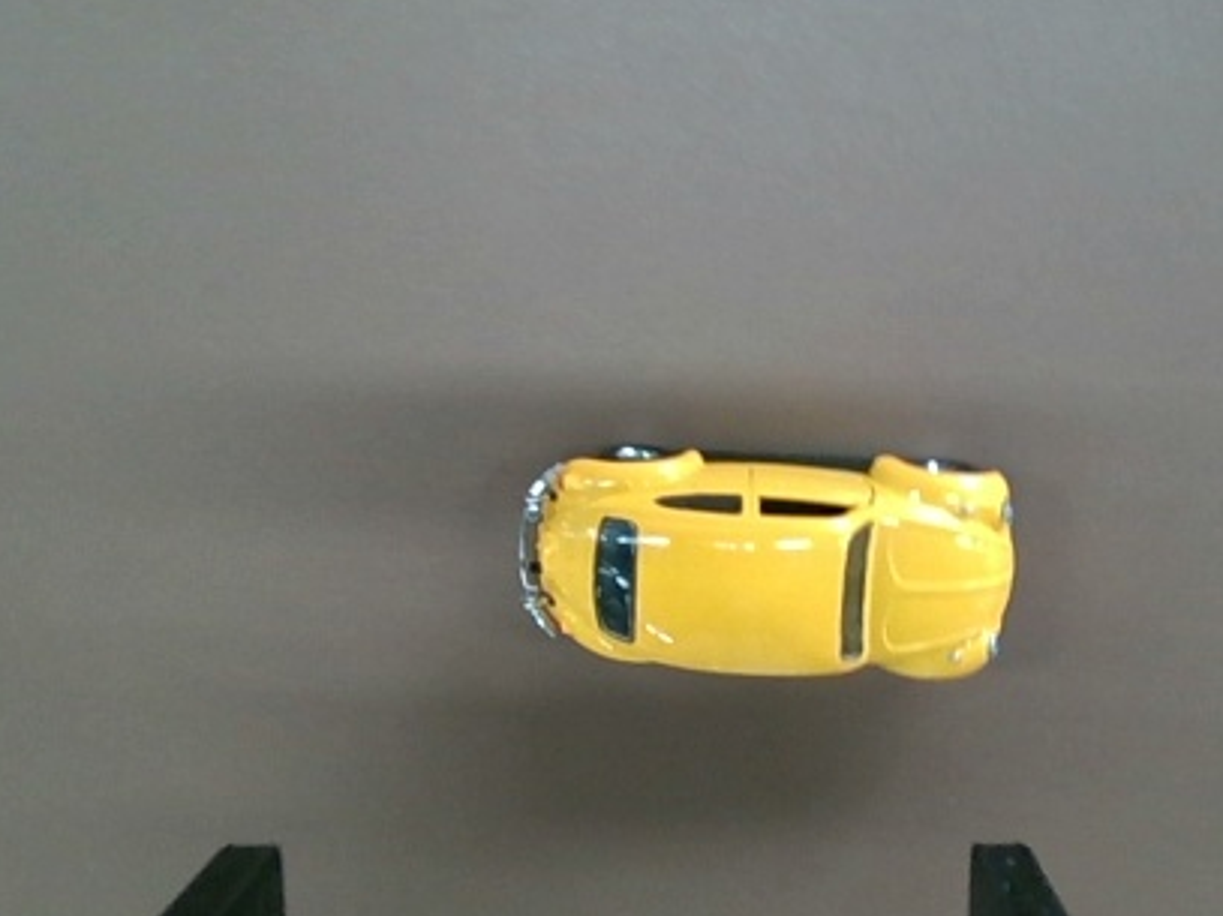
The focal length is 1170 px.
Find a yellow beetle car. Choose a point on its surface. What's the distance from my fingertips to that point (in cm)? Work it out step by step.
Where the fingertips would meet: at (630, 864), depth: about 16.4 cm
Yellow beetle car: at (677, 560), depth: about 24.0 cm
Forward = object depth - fingertip depth = 24.0 - 16.4 = 7.6 cm
Right of the fingertips: about 0.5 cm
Down from the fingertips: about -3.4 cm
Distance = sqrt(forward^2 + right^2 + down^2) = sqrt(7.6^2 + 0.5^2 + (-3.4)^2) = 8.3 cm
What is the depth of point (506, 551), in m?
0.27
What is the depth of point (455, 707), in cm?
28.2
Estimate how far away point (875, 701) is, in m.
0.28
